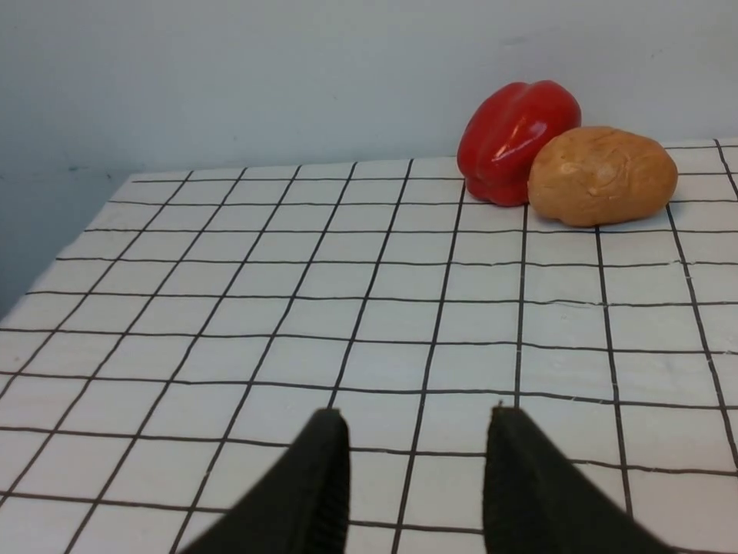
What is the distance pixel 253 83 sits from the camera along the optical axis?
55.2 centimetres

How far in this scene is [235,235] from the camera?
1.645 ft

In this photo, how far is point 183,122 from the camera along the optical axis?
1.899 ft

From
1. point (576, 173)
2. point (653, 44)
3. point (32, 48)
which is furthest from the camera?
point (32, 48)

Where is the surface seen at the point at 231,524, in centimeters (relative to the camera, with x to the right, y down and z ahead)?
(-1.6, 2.8, 8.0)

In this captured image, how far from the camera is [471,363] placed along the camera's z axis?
36.1 centimetres

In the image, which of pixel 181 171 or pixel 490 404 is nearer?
pixel 490 404

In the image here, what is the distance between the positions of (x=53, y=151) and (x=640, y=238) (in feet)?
1.578

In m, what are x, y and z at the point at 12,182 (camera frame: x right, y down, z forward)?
(-0.313, -0.083, 0.632)

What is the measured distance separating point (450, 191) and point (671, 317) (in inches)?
7.76

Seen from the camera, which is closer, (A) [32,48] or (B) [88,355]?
(B) [88,355]

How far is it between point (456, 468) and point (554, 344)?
9.6 cm

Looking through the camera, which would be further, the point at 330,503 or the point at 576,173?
the point at 576,173

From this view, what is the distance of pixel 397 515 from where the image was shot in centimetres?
29.2

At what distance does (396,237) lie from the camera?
472 millimetres

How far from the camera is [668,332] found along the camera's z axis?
0.360 metres

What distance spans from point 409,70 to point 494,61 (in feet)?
0.212

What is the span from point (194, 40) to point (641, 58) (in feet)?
1.096

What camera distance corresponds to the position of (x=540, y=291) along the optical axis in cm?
40.3

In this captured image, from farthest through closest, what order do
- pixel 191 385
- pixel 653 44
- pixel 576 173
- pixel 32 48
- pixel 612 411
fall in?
pixel 32 48 > pixel 653 44 > pixel 576 173 > pixel 191 385 > pixel 612 411

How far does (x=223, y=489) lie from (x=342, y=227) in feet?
0.734

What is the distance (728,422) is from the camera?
30.8 cm

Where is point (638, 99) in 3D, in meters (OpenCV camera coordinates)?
(0.206, -0.135, 0.524)
